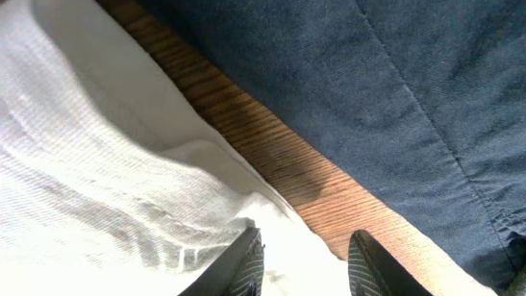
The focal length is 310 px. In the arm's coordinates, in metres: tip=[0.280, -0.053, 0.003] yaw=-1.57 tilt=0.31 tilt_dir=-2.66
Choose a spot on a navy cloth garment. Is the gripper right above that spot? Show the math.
Navy cloth garment: pixel (430, 62)
Spot straight below the gripper: (298, 209)
Error right in the picture ≈ 0.025 m
Error up in the picture ≈ 0.058 m
Picture right, in the arm's axes = (cos(yaw), sin(yaw)) = (cos(-1.57), sin(-1.57)) = (0.001, -1.000)
Picture up, in the arm's axes = (-sin(yaw), cos(yaw)) = (1.000, 0.001)
Move = error right × picture right + error up × picture up = 0.025 × (0.001, -1.000) + 0.058 × (1.000, 0.001) = (0.058, -0.025) m
New position = tip + move = (0.280, -0.053) + (0.058, -0.025) = (0.338, -0.078) m
Length of the move = √(0.058² + (-0.025)²) = 0.063 m
Lined up (within 0.02 m)? 0.063 ≥ 0.02, so no
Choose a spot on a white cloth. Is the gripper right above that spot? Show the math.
White cloth: pixel (133, 194)
Spot straight below the gripper: (298, 209)
Error right in the picture ≈ -0.044 m
Error up in the picture ≈ 0.024 m
Picture right, in the arm's axes = (cos(yaw), sin(yaw)) = (cos(-1.57), sin(-1.57)) = (0.001, -1.000)
Picture up, in the arm's axes = (-sin(yaw), cos(yaw)) = (1.000, 0.001)
Move = error right × picture right + error up × picture up = -0.044 × (0.001, -1.000) + 0.024 × (1.000, 0.001) = (0.024, 0.044) m
New position = tip + move = (0.280, -0.053) + (0.024, 0.044) = (0.304, -0.009) m
Length of the move = √(0.024² + 0.044²) = 0.050 m
Lined up (within 0.02 m)? 0.050 ≥ 0.02, so no
